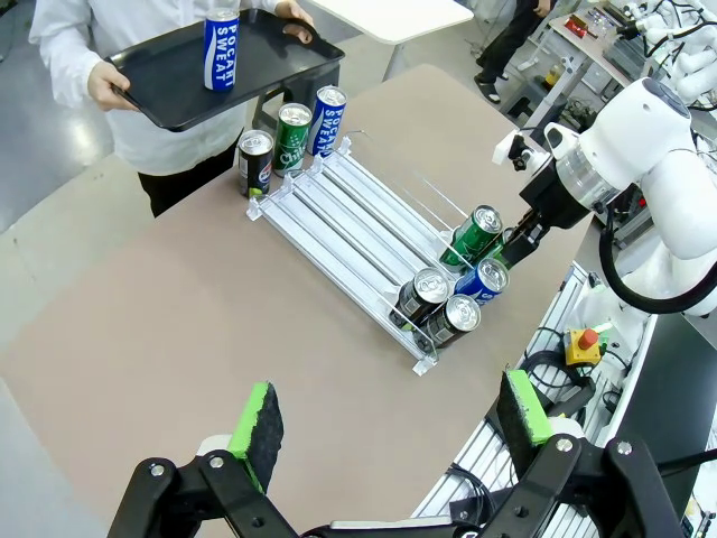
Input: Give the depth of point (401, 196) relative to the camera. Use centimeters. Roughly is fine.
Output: roughly 74 centimeters
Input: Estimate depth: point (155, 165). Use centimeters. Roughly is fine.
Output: roughly 79 centimeters
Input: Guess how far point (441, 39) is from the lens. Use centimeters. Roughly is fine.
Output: roughly 261 centimeters
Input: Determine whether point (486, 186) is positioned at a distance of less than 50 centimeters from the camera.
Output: no
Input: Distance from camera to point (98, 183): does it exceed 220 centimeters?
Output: no
